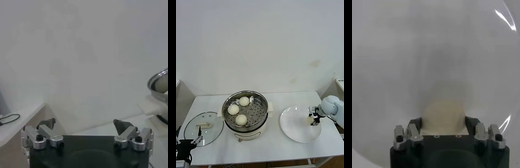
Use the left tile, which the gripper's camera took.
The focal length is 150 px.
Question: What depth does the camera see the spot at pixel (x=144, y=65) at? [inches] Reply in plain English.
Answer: The depth of the spot at pixel (x=144, y=65) is 26.2in.

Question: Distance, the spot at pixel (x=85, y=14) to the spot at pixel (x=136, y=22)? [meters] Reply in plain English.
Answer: The direct distance between the spot at pixel (x=85, y=14) and the spot at pixel (x=136, y=22) works out to 0.220m.

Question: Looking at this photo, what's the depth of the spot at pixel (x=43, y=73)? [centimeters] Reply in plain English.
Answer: The camera sees the spot at pixel (x=43, y=73) at a depth of 73.5cm.

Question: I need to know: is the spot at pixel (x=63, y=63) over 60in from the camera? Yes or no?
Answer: no

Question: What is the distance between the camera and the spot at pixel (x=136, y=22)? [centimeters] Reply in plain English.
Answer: From the viewpoint of this photo, the spot at pixel (x=136, y=22) is 63.6cm away.

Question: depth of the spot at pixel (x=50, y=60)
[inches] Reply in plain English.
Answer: The distance between the lens and the spot at pixel (x=50, y=60) is 28.3in.

